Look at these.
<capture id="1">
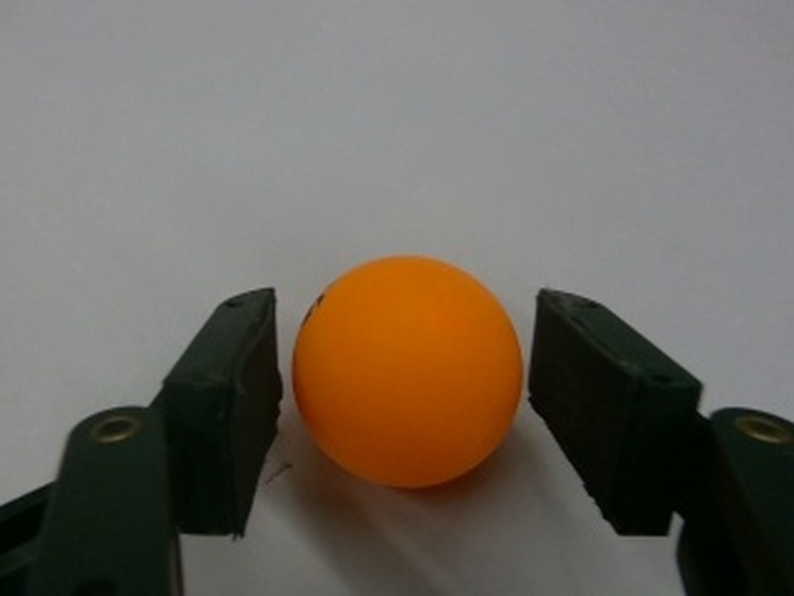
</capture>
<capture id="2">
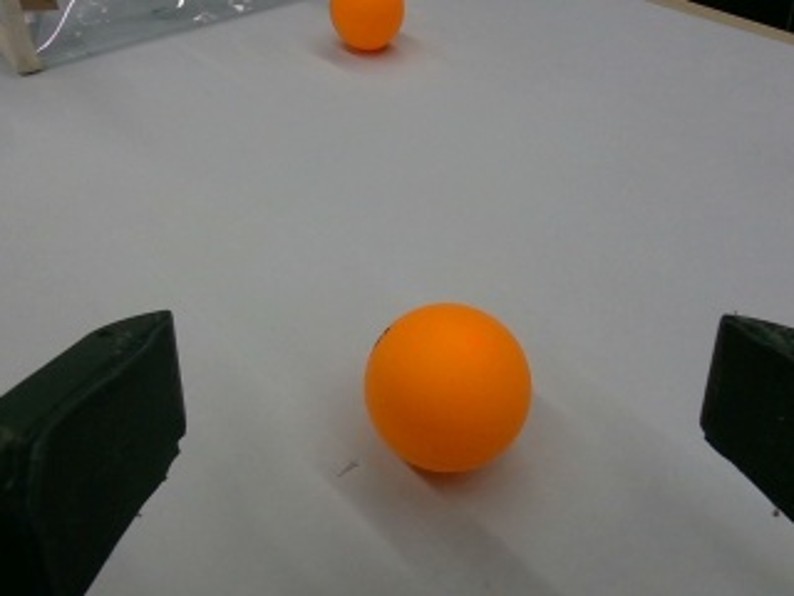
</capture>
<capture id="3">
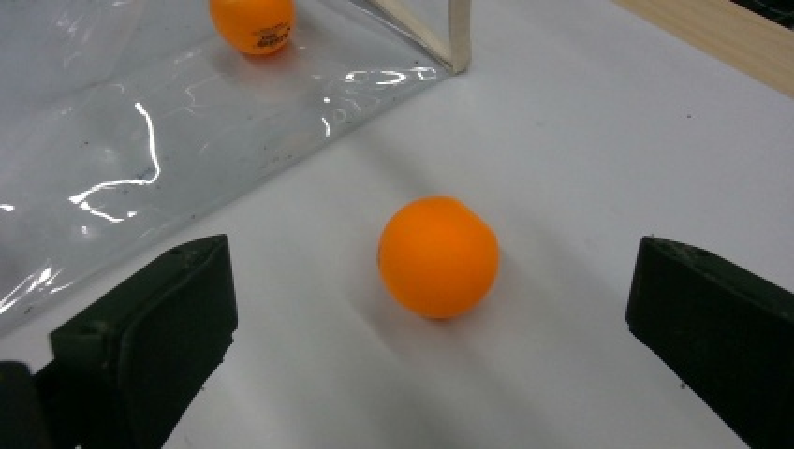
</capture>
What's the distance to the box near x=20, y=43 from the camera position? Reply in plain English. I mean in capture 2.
0.258 metres or so.
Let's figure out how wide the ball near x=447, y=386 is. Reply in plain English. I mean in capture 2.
roughly 0.038 metres
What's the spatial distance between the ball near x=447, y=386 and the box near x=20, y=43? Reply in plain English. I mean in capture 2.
Around 0.278 metres, point to point.
